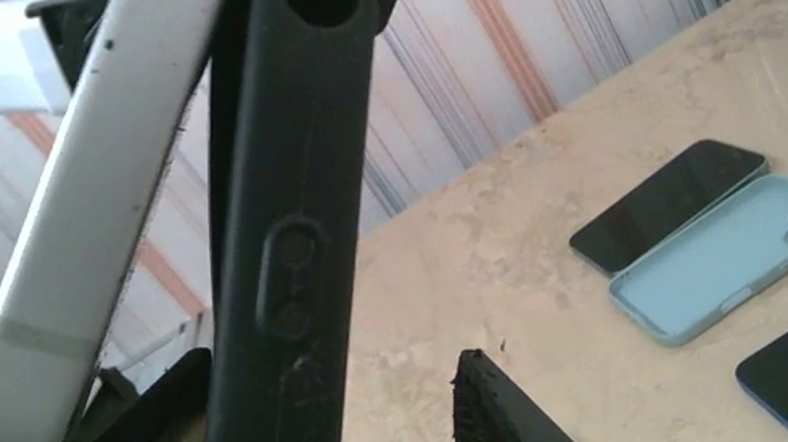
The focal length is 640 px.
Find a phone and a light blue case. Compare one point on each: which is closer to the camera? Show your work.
Phone: at (710, 171), depth ≈ 49.3 cm
Light blue case: at (780, 219), depth ≈ 42.4 cm
Compare the depths: 42.4 < 49.3
Closer to the camera: light blue case
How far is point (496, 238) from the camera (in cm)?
60.4
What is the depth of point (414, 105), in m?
0.780
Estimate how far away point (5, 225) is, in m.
0.785
